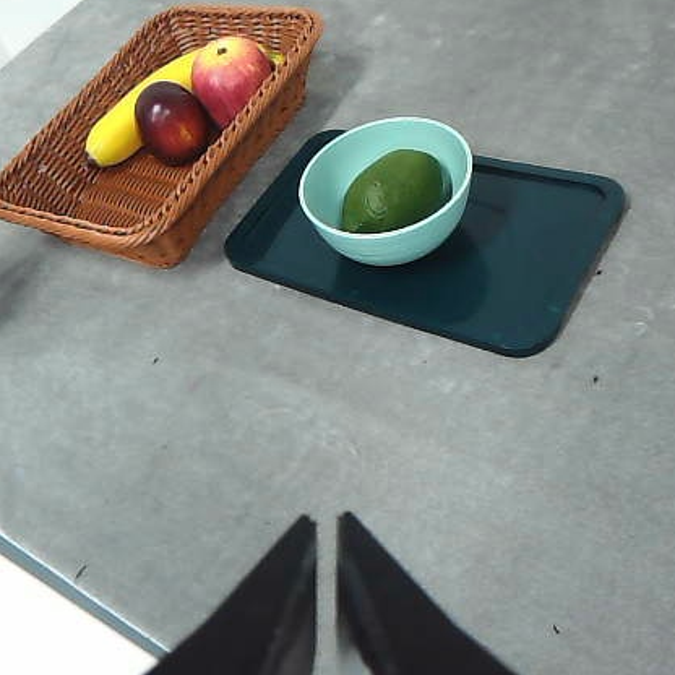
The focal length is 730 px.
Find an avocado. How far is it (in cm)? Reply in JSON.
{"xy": [398, 190], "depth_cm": 49.0}
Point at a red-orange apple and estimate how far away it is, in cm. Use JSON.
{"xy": [232, 65], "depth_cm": 60.2}
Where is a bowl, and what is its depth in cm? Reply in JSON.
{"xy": [333, 169], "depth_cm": 52.9}
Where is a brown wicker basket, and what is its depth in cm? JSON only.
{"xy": [44, 198], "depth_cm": 62.8}
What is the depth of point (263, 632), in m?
0.083
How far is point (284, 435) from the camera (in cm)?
46.3
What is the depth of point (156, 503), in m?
0.455
